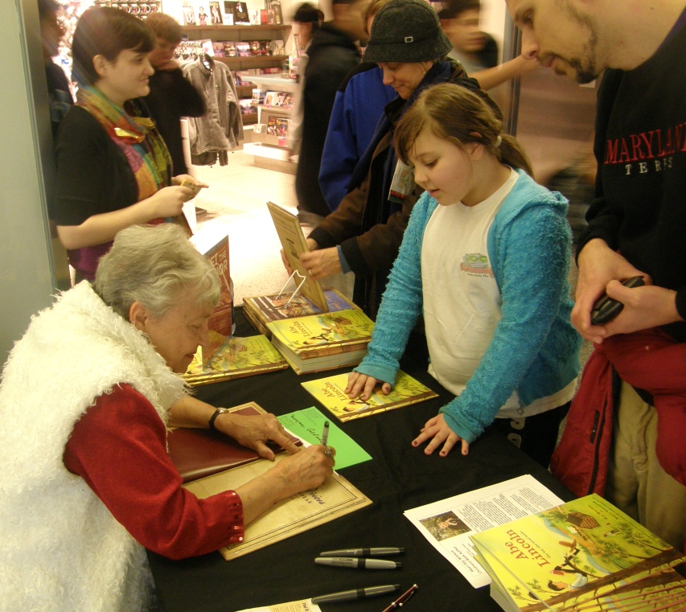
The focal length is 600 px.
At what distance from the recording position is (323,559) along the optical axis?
3.27 ft

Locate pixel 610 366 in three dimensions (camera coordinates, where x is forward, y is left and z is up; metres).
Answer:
(1.31, -0.58, -0.13)

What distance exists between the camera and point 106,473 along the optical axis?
0.99m

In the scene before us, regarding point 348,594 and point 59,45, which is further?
point 59,45

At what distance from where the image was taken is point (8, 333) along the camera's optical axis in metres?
2.50

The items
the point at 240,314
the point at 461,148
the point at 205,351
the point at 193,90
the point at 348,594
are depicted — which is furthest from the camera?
the point at 193,90

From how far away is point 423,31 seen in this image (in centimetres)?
182

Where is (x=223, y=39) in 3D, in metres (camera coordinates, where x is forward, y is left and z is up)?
(2.98, 0.59, 1.32)

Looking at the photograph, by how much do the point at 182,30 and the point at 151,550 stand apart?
7.52ft

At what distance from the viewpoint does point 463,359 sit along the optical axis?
1545 mm

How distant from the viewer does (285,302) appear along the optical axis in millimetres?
2001

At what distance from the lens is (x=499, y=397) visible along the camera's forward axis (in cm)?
138

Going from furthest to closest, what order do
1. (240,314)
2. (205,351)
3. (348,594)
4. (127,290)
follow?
1. (240,314)
2. (205,351)
3. (127,290)
4. (348,594)

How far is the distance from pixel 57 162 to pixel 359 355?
48.0 inches

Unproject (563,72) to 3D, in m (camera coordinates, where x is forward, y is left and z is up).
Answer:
(1.13, -0.41, 0.44)

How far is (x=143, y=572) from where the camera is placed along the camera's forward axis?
1.17 m

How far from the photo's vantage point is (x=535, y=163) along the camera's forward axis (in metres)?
3.81

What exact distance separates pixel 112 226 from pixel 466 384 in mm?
1272

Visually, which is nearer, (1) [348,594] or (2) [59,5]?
(1) [348,594]

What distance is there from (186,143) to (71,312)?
1512mm

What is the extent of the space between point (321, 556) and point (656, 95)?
1.00 meters

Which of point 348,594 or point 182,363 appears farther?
point 182,363

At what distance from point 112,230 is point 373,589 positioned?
4.89ft
